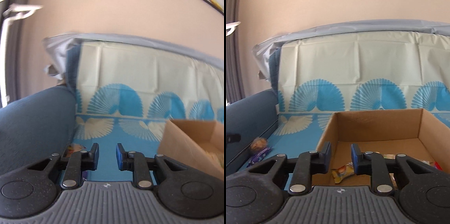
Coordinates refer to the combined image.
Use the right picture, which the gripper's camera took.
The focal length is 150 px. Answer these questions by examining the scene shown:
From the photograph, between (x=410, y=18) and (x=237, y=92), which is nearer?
(x=410, y=18)

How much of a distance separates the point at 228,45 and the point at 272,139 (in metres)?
0.828

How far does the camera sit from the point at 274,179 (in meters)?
0.063

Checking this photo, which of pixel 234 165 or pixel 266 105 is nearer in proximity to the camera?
pixel 234 165

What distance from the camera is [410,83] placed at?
0.650 metres

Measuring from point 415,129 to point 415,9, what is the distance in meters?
0.798

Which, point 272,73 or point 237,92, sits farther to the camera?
point 237,92

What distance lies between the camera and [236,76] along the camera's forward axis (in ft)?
2.974

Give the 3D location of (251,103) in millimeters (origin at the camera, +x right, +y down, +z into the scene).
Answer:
(-362, -36, 538)

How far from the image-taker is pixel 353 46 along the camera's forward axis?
2.182ft

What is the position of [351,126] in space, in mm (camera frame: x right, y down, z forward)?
(40, 42, 443)

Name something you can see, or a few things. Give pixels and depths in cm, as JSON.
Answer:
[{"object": "yellow snack packet", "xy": [343, 171], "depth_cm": 30.5}, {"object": "brown round snack", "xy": [258, 144], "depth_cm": 45.6}, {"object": "dark blue sofa armrest", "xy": [240, 113], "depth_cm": 45.2}, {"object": "open cardboard box", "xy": [439, 133], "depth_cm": 29.8}]

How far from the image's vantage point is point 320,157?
9.8cm

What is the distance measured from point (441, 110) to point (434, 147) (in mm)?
429

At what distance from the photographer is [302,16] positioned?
782mm

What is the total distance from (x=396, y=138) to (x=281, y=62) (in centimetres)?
65.5

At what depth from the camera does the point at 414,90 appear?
25.53 inches

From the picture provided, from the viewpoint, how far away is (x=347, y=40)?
66.7 centimetres
